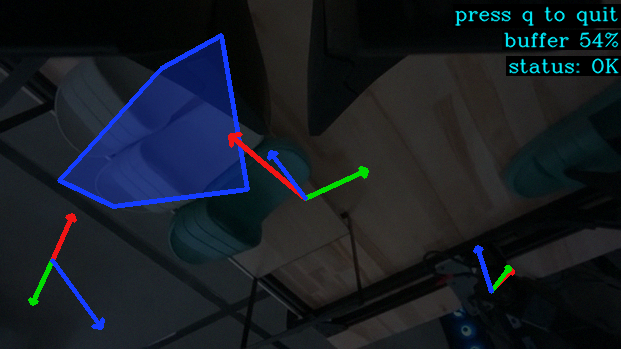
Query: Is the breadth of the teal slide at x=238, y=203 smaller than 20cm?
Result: yes
